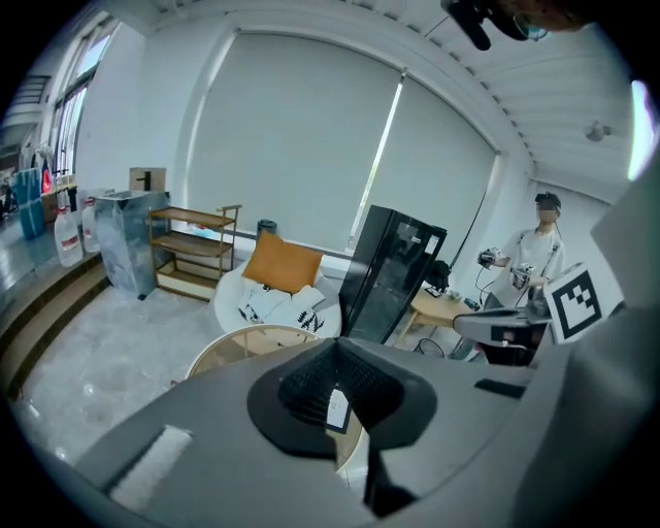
[INFO] shallower of the spot at pixel (420, 194) and the spot at pixel (339, 143): The spot at pixel (339, 143)
[INFO] distance from camera to the spot at pixel (405, 258): 2.7 feet
[INFO] camera range to the spot at pixel (257, 206): 4.2 feet
[INFO] the spot at pixel (437, 305) camera range: 3.9 feet
[INFO] distance between the spot at pixel (295, 224) and the spot at pixel (420, 194): 4.3 feet
